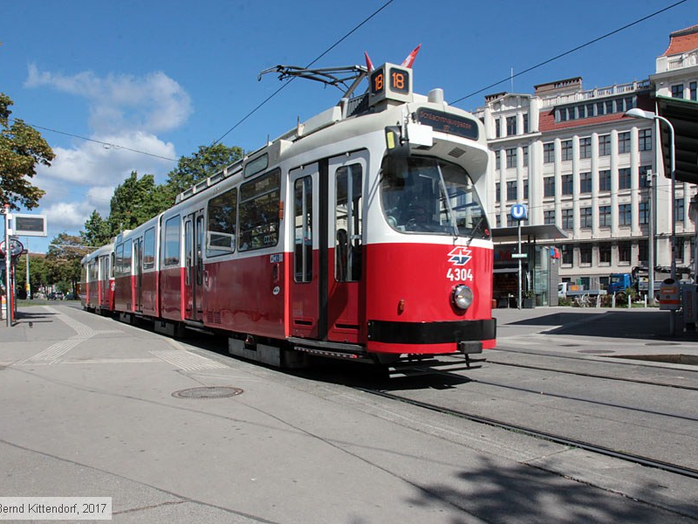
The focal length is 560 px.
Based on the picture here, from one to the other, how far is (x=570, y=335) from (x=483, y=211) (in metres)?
9.99

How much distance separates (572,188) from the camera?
57.4 meters

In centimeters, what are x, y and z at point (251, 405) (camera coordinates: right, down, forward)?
(-117, 173, 678)

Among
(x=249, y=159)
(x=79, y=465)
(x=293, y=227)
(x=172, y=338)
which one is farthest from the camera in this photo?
(x=172, y=338)

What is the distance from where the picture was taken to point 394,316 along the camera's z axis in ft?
22.5

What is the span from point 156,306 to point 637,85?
5358 cm

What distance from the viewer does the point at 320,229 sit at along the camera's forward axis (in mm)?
7812

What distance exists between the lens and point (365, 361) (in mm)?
7224

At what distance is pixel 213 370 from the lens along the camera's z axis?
377 inches

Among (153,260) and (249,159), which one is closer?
(249,159)

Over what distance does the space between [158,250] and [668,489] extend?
1419 cm

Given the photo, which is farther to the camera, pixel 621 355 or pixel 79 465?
pixel 621 355

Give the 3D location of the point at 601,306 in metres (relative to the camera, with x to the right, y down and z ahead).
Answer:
(17.54, 3.12, 38.54)

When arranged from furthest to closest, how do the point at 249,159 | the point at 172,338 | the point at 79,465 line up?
the point at 172,338
the point at 249,159
the point at 79,465

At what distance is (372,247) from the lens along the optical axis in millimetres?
7034

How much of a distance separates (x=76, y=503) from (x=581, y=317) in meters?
24.5

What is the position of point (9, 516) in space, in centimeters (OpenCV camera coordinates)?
(-221, 165, 370)

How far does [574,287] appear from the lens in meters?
51.0

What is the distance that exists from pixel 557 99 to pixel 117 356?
57.1 m

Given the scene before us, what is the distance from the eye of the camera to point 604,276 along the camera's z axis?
55818mm

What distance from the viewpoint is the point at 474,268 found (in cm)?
746

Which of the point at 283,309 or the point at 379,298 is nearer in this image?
the point at 379,298

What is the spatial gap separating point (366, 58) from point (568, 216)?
53326mm
